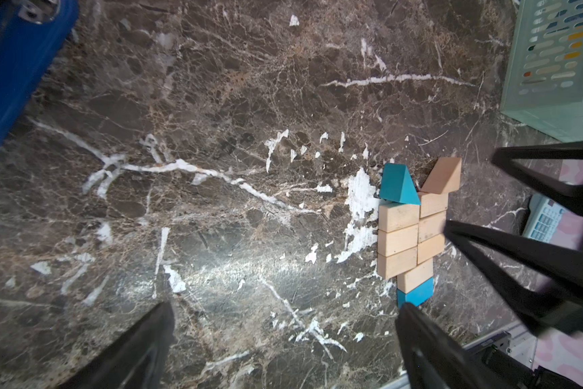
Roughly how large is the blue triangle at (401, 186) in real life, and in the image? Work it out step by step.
Real size ~ 4.1 cm
Opposite edges: (399, 202), (404, 165)
Size in the image = sqrt((404 - 399)**2 + (202 - 165)**2) = 37 px
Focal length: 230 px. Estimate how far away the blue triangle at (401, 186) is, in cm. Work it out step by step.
Depth = focal length * real size / size in the image = 230 * 4.1 / 37 = 25.5 cm
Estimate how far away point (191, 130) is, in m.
0.179
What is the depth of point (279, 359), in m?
0.247
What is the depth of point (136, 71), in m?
0.159
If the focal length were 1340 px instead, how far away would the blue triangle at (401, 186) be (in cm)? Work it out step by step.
Depth = focal length * real size / size in the image = 1340 * 4.1 / 37 = 148.5 cm
